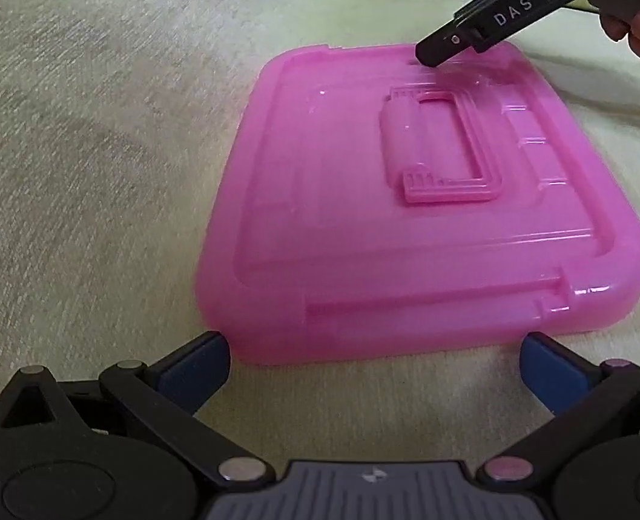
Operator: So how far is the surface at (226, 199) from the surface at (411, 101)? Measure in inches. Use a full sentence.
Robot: The 3D distance between the surface at (226, 199) and the surface at (411, 101) comes to 4.4 in.
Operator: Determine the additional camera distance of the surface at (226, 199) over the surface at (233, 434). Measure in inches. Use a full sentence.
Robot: Subtracting the depth of the surface at (233, 434) from that of the surface at (226, 199) gives 1.9 in.
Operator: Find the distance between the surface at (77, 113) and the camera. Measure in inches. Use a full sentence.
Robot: The range from the camera to the surface at (77, 113) is 5.9 in.
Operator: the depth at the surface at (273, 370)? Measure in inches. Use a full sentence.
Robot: The distance from the camera to the surface at (273, 370) is 6.0 in.
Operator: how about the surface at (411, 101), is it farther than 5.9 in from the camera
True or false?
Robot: True.
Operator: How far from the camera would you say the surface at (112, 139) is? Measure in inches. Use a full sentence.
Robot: The range from the camera to the surface at (112, 139) is 6.6 in.
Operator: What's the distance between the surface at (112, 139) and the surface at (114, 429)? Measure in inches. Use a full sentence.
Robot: Measured point to point, the surface at (112, 139) and the surface at (114, 429) are 4.8 in apart.
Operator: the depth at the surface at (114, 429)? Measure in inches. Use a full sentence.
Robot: The estimated depth of the surface at (114, 429) from the camera is 3.6 in.
